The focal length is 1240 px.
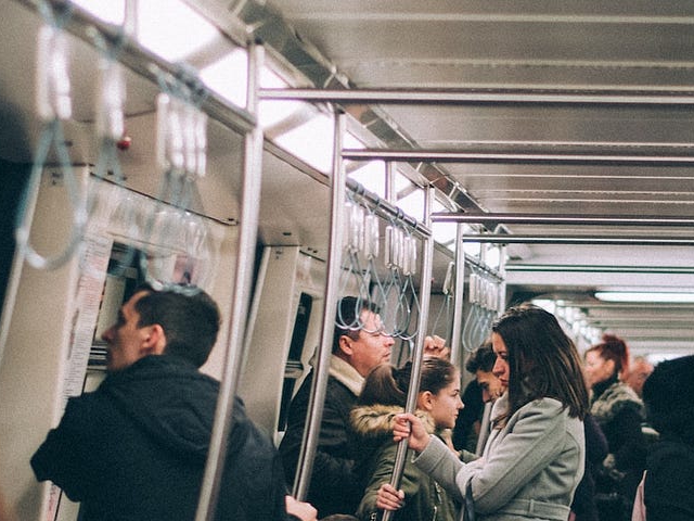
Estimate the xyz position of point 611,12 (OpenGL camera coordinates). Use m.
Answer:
(0.72, 0.68, -3.33)

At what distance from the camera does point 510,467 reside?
3.65 meters

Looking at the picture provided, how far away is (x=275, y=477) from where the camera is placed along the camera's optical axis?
340 centimetres

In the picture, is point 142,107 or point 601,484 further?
point 601,484

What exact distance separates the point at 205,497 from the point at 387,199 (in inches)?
93.8

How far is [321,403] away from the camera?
414cm

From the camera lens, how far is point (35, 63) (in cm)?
308

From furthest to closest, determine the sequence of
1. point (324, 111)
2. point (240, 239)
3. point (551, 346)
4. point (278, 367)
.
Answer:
point (278, 367)
point (324, 111)
point (551, 346)
point (240, 239)

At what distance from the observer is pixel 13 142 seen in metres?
4.03

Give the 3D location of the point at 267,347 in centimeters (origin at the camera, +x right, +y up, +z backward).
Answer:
(-44, -49, -708)

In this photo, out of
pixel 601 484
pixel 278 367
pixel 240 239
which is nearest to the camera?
pixel 240 239

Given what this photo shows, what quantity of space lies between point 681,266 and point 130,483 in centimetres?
644

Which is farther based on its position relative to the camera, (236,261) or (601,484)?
(601,484)

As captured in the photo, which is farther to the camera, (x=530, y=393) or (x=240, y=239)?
(x=530, y=393)

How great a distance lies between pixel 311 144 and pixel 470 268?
2.63m

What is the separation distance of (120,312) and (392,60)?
1.35 metres

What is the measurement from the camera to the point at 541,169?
5.83 meters

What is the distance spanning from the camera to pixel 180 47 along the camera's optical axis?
359 centimetres

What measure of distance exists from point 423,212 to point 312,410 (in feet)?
6.11

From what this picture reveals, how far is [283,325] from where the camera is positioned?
275 inches

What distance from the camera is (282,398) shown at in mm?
7468

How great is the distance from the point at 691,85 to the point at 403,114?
3.73 ft

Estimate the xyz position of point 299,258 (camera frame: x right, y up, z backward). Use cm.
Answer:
(-26, 1, -698)
